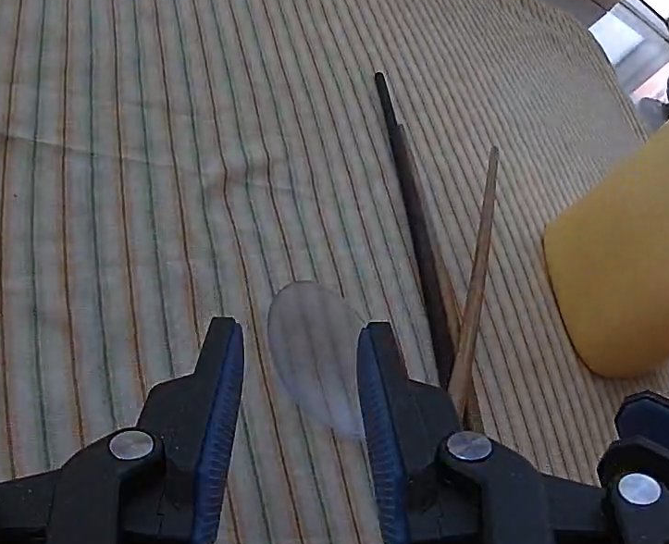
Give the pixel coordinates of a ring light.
Ring light not visible
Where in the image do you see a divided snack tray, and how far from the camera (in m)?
No divided snack tray in view
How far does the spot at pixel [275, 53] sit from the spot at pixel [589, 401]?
0.22 m
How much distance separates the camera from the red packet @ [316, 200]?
Can't see any red packet
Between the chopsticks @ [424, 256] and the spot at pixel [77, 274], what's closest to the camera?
The spot at pixel [77, 274]
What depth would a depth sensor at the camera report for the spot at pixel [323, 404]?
0.17 m
